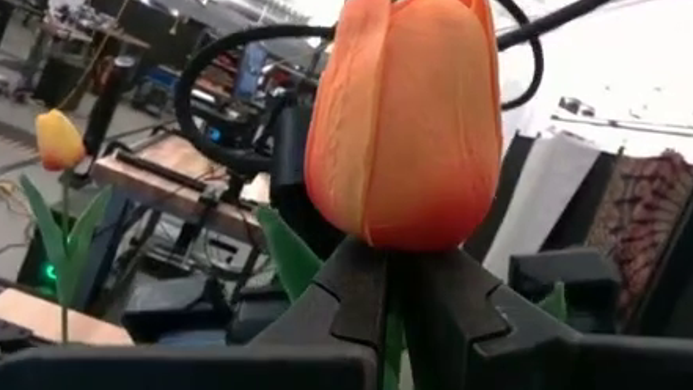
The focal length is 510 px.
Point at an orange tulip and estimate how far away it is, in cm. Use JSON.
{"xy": [404, 129], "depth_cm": 8.6}
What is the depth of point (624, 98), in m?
4.354
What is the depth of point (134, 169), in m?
1.616
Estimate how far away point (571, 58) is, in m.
4.603
